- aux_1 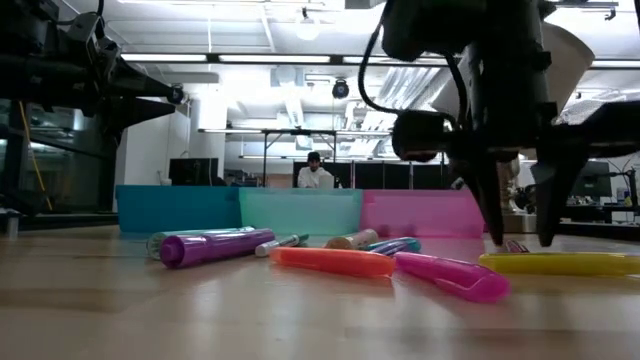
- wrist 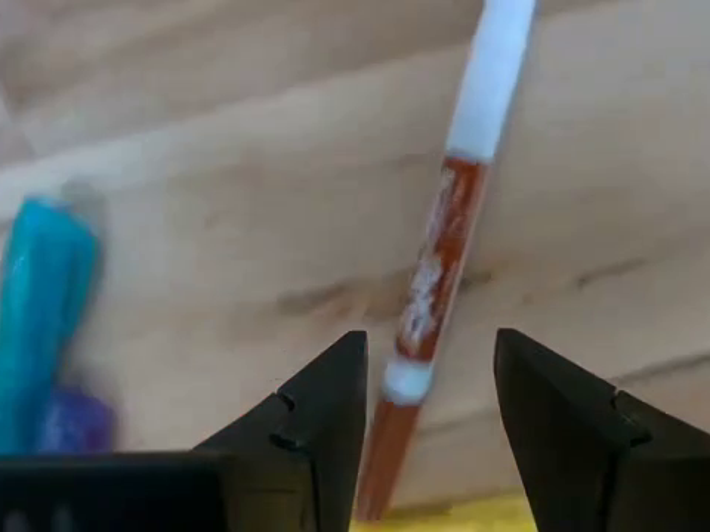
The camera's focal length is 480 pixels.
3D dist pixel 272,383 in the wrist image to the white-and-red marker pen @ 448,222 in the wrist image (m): 0.06
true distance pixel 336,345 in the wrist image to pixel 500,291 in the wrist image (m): 0.04
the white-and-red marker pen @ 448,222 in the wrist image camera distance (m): 0.11
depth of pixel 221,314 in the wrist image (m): 0.12
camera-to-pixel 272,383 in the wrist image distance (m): 0.13
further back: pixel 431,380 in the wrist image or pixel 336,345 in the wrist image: pixel 431,380 in the wrist image
